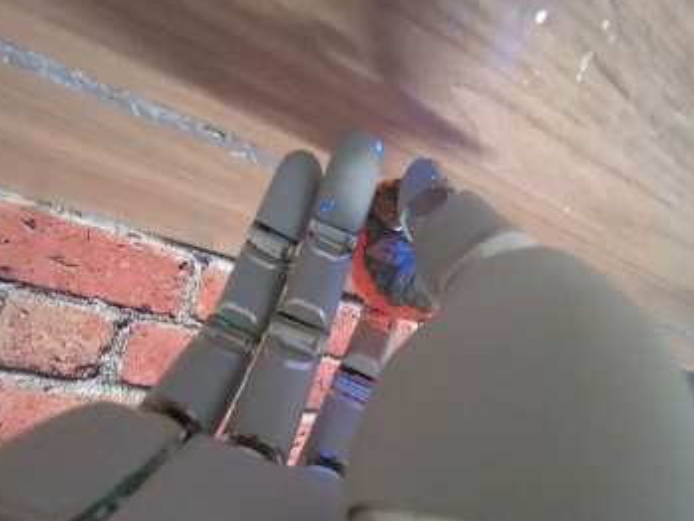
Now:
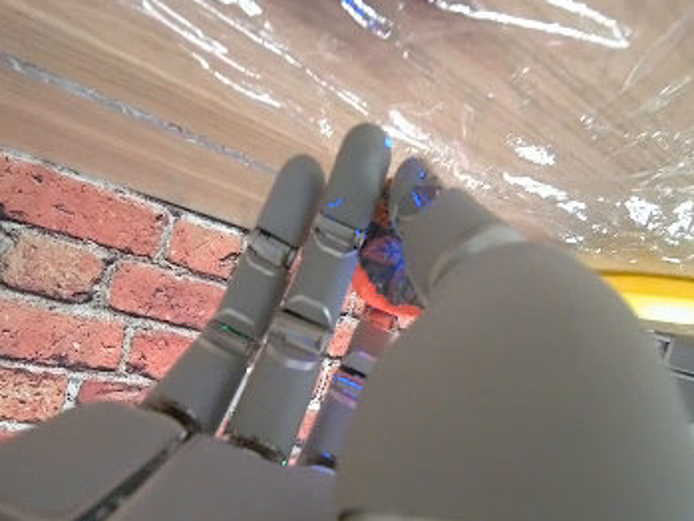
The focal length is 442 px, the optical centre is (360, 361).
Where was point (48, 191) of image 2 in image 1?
[43, 240]
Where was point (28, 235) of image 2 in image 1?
[18, 297]
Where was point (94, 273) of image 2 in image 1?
[102, 340]
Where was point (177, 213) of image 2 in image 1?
[205, 259]
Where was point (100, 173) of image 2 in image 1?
[109, 214]
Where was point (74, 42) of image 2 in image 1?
out of view
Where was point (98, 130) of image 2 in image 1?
[102, 147]
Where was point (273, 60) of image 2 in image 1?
out of view
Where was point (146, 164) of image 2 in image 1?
[170, 196]
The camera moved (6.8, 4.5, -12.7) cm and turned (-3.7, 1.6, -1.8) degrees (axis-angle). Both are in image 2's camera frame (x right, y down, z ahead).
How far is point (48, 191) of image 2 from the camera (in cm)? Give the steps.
In image 1: (43, 240)
Lens distortion: small, but non-square pixels can throw off triangulation
Estimated depth ≈ 49.0 cm
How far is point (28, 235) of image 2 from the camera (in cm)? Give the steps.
In image 1: (18, 297)
Lens distortion: small, but non-square pixels can throw off triangulation
Estimated depth ≈ 48.6 cm
